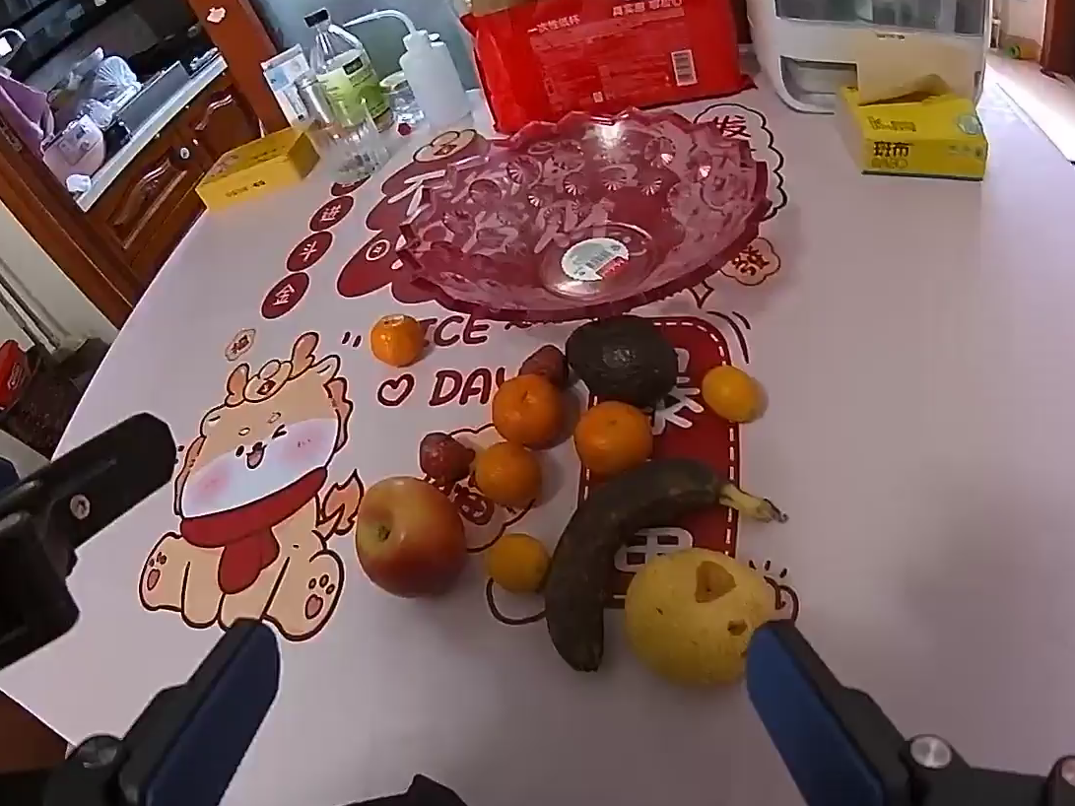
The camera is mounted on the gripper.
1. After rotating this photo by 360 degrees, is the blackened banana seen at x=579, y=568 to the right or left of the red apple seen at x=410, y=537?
Right
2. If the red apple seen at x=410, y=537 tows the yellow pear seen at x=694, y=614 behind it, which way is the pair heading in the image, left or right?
Left
